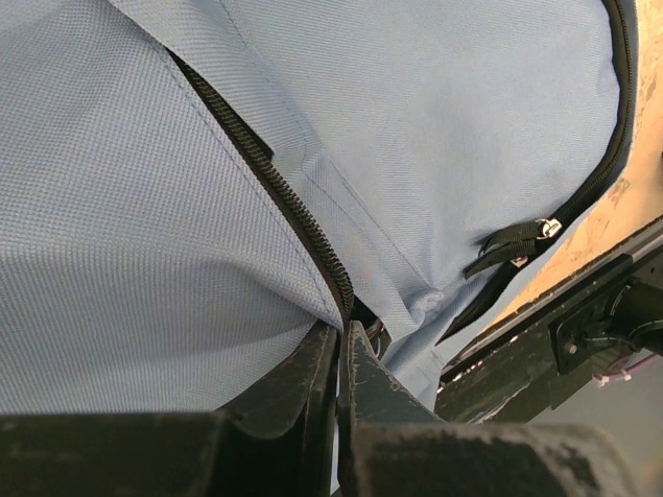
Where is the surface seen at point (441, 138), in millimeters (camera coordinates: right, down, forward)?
(52, -52, 210)

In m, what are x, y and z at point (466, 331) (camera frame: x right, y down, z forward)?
(0.075, 0.046, 0.246)

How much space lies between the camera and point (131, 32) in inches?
5.39

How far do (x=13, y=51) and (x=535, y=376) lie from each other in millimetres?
468

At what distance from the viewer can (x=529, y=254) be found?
241 mm

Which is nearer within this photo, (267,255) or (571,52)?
(267,255)

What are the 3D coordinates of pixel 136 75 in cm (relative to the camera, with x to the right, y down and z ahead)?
(-5.7, -5.1, 13.7)

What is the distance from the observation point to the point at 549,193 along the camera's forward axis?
0.241 m

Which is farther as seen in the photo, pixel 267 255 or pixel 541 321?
pixel 541 321

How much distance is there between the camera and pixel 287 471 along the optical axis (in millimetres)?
50

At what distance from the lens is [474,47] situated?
8.11 inches

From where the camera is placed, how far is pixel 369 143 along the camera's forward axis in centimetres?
19.8

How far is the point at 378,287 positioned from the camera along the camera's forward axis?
20.2 centimetres

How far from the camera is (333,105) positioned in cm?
18.9

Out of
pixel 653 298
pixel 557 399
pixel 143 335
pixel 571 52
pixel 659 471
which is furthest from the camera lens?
pixel 659 471

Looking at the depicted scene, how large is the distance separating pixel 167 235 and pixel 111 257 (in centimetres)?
1.7

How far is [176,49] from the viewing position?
0.454 ft

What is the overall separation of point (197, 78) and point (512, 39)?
0.503ft

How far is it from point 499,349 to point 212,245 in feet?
1.127

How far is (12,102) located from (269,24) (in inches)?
3.77

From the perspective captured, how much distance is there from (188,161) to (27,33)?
55 millimetres

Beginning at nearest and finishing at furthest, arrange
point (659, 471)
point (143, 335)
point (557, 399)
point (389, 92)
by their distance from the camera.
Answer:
point (143, 335), point (389, 92), point (557, 399), point (659, 471)

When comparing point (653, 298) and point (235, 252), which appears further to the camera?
point (653, 298)
